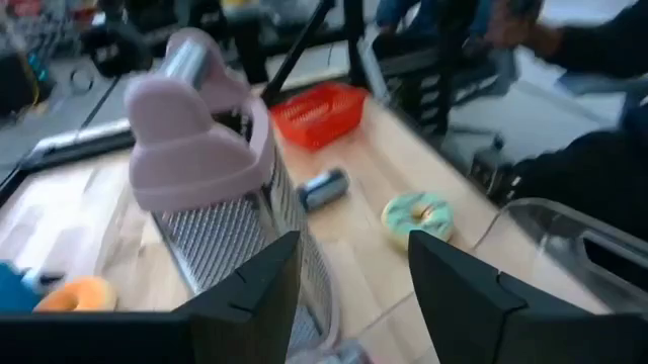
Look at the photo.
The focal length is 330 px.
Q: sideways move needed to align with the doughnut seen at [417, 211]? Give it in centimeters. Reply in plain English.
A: Maybe 9.4 cm to the right.
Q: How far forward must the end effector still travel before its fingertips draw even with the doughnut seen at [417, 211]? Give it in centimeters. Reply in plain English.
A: About 25.0 cm, forward only.
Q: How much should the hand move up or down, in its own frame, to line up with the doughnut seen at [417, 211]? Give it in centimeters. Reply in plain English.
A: Move the gripper 10.3 cm down.
